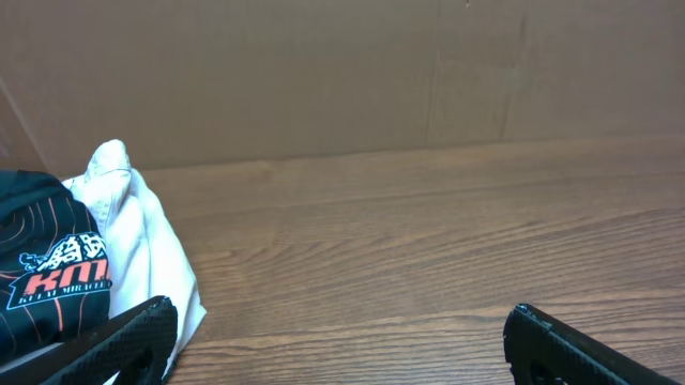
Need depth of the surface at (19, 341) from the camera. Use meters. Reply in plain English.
The camera is separated from the surface at (19, 341) by 0.200 m.
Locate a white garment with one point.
(140, 246)
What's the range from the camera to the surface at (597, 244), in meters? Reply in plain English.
The surface at (597, 244) has a depth from the camera of 0.383 m.
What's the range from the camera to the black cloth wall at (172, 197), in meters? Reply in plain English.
There isn't a black cloth wall in this view.
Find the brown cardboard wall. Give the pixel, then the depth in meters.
(320, 74), 0.555 m
